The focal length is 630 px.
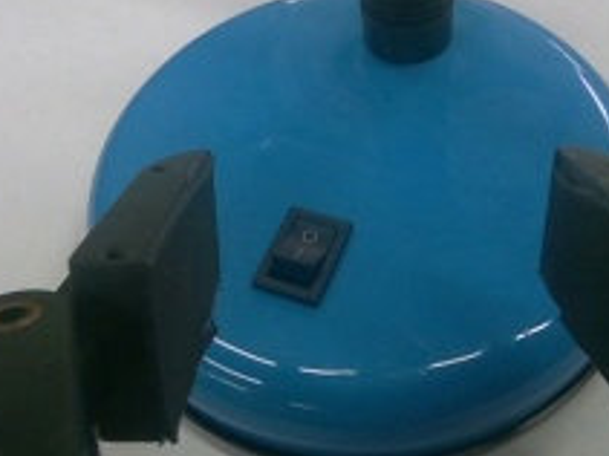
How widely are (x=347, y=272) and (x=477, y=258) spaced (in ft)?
0.091

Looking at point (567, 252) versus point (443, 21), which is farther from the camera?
point (443, 21)

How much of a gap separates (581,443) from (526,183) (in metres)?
0.057

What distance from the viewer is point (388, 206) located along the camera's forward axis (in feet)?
0.460

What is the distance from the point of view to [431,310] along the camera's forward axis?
0.127 meters

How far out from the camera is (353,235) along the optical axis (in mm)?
137

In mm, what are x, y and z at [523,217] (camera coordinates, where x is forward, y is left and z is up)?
(135, -48, 2)

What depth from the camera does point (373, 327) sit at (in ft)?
0.413

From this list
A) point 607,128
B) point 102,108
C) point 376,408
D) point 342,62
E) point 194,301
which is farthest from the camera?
point 102,108

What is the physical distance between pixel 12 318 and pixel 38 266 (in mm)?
108

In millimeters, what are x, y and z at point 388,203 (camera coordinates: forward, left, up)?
(141, -19, 6)

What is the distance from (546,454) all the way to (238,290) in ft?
0.241

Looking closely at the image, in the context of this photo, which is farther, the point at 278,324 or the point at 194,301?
the point at 278,324

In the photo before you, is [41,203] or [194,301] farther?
[41,203]

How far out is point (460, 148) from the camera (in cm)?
14.7

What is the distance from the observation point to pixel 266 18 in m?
0.180

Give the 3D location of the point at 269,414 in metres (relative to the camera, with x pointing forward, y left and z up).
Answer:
(0.126, 0.007, -0.037)

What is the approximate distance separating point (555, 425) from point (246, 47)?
0.123m

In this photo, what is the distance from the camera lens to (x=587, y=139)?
14.4cm

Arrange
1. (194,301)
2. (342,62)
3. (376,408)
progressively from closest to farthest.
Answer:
(194,301), (376,408), (342,62)

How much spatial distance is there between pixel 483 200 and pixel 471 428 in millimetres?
48

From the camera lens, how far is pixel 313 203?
143mm

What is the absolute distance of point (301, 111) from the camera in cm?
15.9
